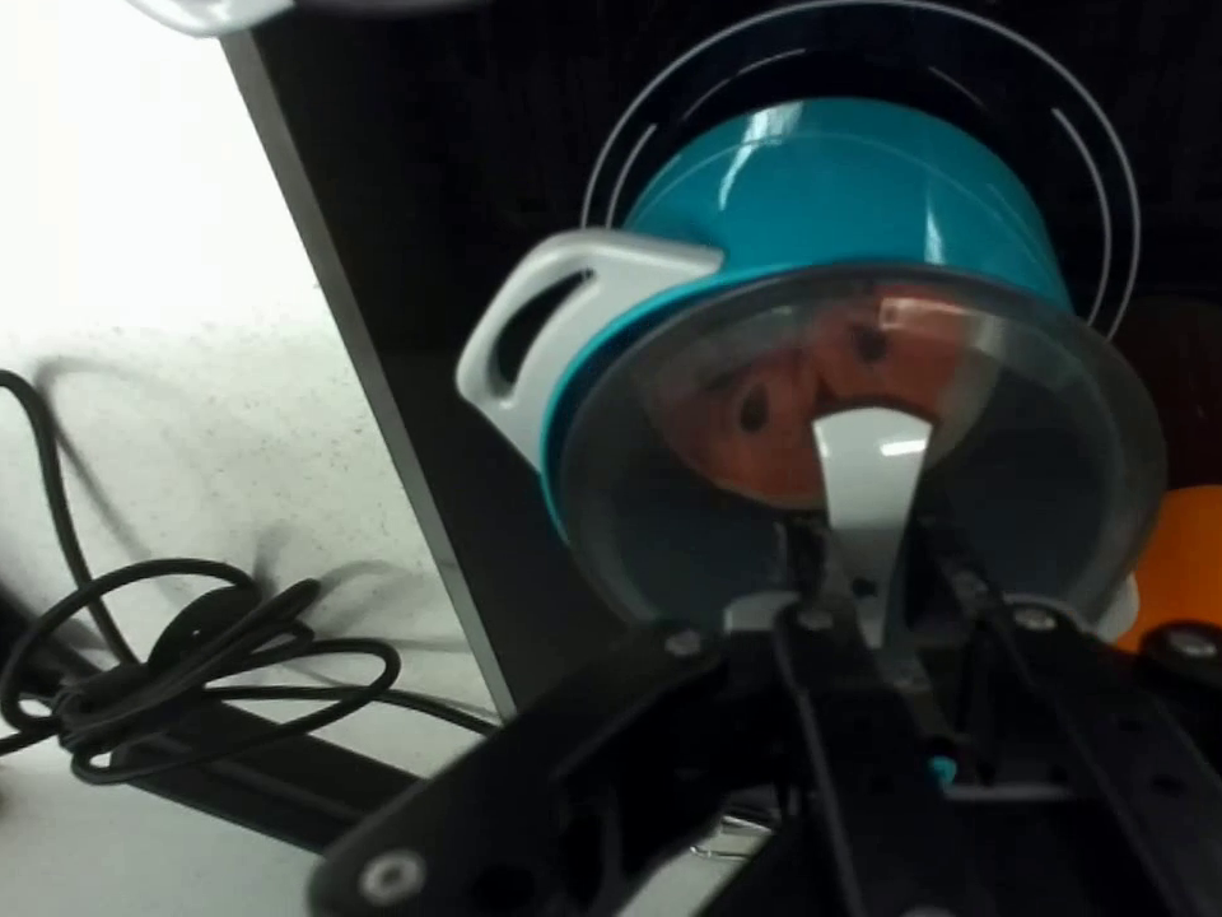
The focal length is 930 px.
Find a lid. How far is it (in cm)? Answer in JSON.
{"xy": [890, 367], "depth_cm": 16.2}
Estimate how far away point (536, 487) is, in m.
0.32
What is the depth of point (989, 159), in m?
0.20
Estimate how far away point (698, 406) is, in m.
0.17
